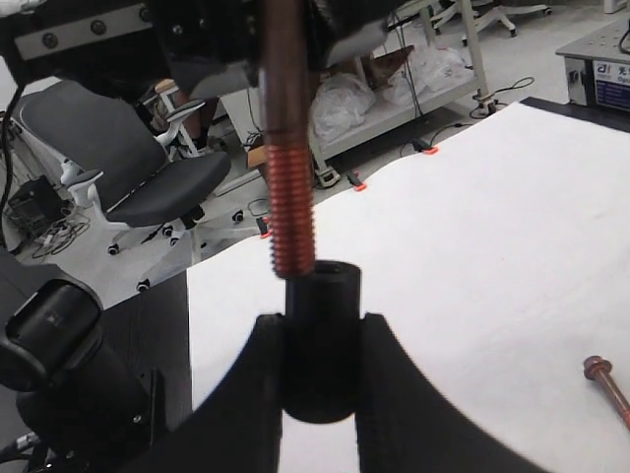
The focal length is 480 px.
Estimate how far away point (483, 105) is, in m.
2.505
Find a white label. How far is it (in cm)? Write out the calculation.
Position in the image: (610, 72)
Edges: (611, 62), (611, 106)
Apparent size = 106 - 62 = 44 px
Real size ≈ 6.7 cm
Distance = focal length * real size / apparent size = 480 * 6.7 / 44 = 73.1 cm
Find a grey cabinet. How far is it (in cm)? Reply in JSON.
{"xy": [591, 50], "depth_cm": 72.3}
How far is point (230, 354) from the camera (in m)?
0.529
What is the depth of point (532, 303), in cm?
43.4
